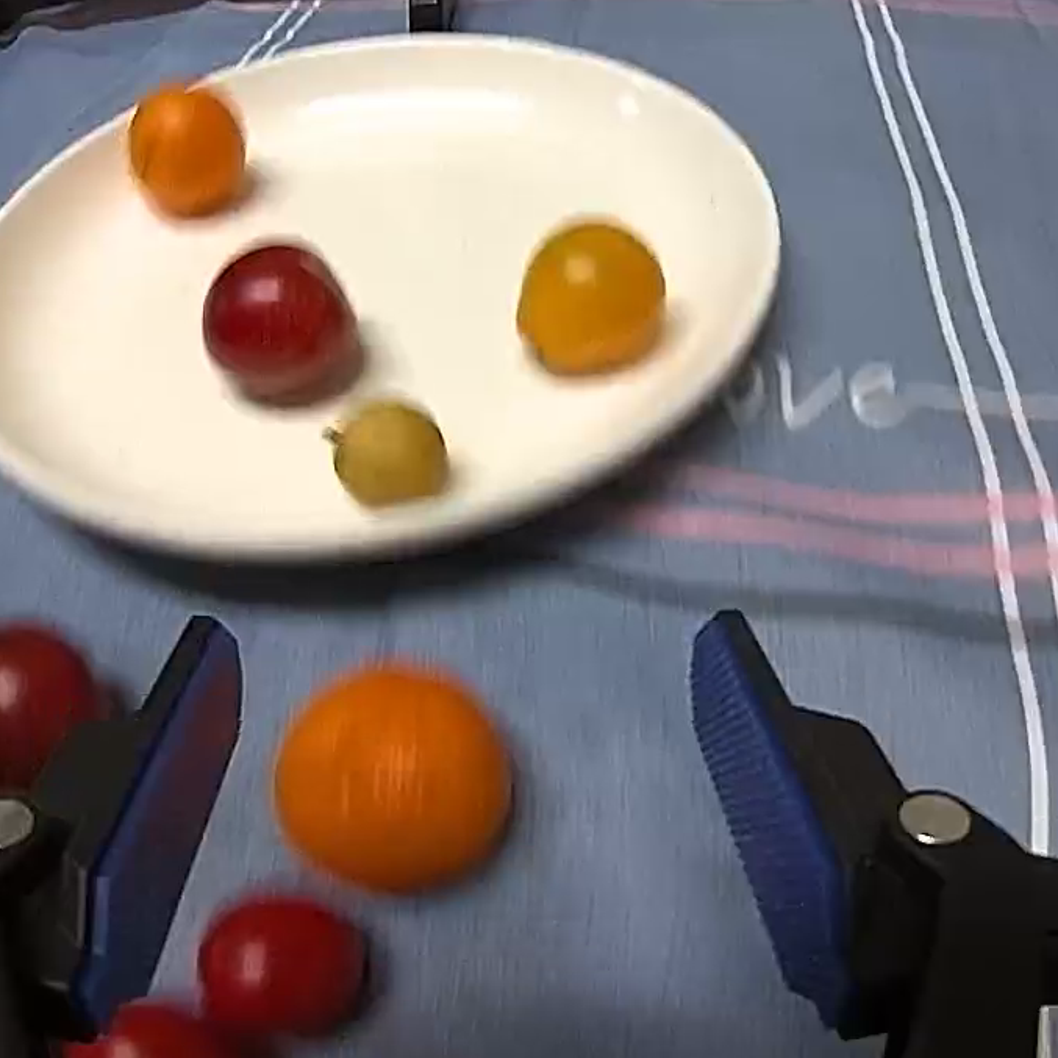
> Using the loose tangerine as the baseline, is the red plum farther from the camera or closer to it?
farther
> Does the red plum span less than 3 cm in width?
No
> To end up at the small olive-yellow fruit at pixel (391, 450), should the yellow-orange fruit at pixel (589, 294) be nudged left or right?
left
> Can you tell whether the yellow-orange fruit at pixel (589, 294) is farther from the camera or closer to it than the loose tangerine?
farther
